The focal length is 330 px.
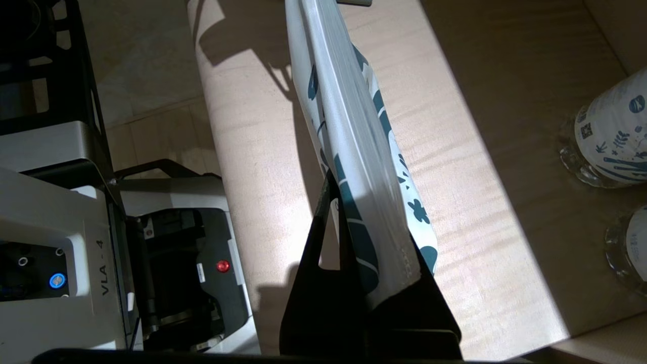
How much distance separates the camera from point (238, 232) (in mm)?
249

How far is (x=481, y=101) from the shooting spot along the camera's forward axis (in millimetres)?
272

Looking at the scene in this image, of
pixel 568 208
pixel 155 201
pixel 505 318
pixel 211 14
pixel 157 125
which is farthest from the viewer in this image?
pixel 157 125

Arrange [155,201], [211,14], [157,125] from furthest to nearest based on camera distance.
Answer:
[157,125]
[155,201]
[211,14]

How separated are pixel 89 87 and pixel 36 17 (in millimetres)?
103

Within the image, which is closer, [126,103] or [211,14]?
[211,14]

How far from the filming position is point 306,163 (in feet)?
0.828

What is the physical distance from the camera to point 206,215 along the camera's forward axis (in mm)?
749

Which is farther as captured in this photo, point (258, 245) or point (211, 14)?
point (211, 14)

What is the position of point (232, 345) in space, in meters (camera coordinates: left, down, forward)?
(0.193, 0.339, 0.672)

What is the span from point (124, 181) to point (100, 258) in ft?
1.601

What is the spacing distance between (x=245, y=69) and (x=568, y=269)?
0.963ft

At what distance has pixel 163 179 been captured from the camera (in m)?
0.775

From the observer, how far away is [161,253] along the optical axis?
0.757 m

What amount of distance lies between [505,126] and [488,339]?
16.4cm

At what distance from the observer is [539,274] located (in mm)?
235

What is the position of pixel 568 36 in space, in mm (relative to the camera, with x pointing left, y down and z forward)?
(-220, -131, 294)

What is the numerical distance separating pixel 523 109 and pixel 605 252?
124 millimetres

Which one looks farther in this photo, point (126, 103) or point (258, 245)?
point (126, 103)

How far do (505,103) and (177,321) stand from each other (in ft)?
2.489

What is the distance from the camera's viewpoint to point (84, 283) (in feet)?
1.052

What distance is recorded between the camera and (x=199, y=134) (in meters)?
1.070

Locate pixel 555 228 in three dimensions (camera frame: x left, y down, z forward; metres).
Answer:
(-0.173, 0.036, 0.244)
